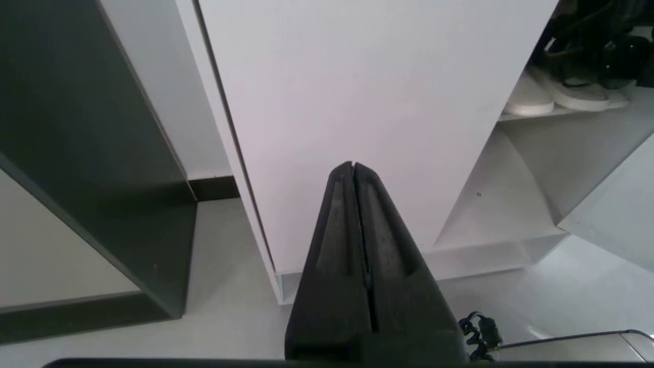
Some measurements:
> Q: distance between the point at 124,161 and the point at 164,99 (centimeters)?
About 14.3 cm
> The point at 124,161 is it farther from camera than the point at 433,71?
Yep
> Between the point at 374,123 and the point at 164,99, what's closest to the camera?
The point at 374,123
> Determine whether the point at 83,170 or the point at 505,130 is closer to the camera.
The point at 83,170
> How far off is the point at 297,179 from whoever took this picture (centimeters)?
About 34.9 cm
